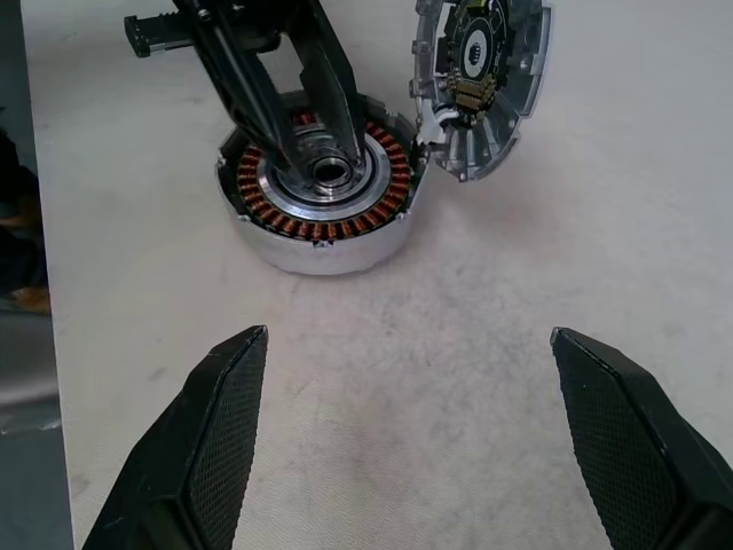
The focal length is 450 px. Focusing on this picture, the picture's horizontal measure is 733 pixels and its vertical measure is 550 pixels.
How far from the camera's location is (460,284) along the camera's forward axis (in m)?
0.200

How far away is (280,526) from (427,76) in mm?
172

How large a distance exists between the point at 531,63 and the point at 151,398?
175mm

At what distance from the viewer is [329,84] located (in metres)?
0.189

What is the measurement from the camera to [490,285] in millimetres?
200

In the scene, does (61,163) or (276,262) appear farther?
(61,163)

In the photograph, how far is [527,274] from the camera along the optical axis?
20.4 cm

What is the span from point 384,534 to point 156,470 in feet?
0.358

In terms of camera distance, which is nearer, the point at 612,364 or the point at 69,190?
the point at 612,364

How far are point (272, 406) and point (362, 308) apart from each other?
54 millimetres

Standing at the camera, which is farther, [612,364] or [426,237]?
[426,237]

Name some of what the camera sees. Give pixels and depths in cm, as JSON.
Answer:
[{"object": "shiny silver spoked rotor", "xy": [282, 189], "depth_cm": 19.4}, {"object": "motor housing", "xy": [321, 246], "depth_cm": 18.0}]

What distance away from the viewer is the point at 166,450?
65mm

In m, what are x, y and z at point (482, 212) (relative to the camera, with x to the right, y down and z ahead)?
(0.061, -0.030, 0.222)

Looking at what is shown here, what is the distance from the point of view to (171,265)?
20.2cm

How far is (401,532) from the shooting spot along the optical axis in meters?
0.148

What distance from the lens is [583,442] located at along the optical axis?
8.9cm

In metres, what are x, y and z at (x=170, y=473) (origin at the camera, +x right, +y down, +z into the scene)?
(-0.026, 0.027, 0.062)
